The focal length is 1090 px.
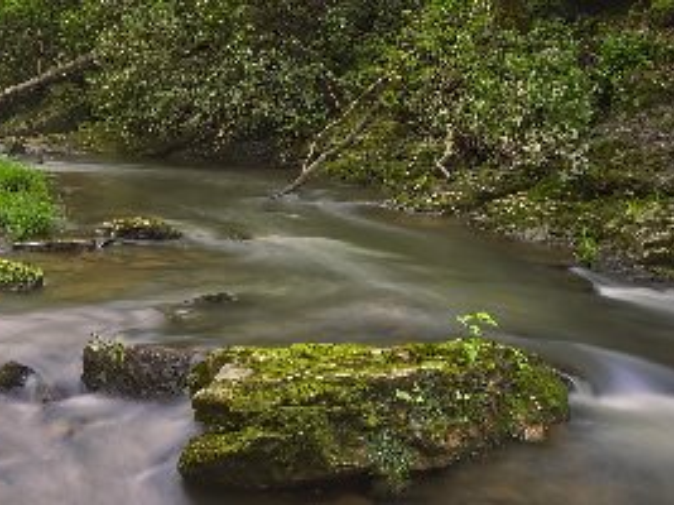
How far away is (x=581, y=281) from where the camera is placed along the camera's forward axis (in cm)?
991

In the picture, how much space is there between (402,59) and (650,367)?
10.3m

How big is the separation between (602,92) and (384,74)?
389 centimetres

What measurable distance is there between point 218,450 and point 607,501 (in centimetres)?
187

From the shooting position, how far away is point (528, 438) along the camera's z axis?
5.83 meters

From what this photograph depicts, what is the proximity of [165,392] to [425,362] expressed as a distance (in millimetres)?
1669

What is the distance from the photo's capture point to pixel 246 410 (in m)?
5.28

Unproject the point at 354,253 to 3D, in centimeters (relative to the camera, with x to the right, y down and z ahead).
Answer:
(18, 1, 1121)

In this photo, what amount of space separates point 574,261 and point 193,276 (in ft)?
12.1

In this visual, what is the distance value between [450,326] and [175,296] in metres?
2.34

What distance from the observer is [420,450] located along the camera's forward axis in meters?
5.30

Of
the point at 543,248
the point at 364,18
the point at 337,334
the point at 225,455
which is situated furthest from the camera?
the point at 364,18

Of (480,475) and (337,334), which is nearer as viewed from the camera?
(480,475)

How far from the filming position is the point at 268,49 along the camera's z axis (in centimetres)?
1846

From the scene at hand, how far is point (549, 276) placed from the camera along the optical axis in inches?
398

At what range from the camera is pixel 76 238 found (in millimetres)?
11454

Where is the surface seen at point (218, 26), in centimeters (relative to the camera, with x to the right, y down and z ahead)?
(-205, -389, 1869)

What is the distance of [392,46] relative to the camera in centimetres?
1756

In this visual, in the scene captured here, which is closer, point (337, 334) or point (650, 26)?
point (337, 334)

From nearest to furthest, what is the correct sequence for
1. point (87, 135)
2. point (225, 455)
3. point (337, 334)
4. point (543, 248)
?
point (225, 455)
point (337, 334)
point (543, 248)
point (87, 135)

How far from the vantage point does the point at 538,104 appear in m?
13.9

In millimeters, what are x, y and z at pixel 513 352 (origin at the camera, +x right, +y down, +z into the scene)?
(1004, 569, 6282)
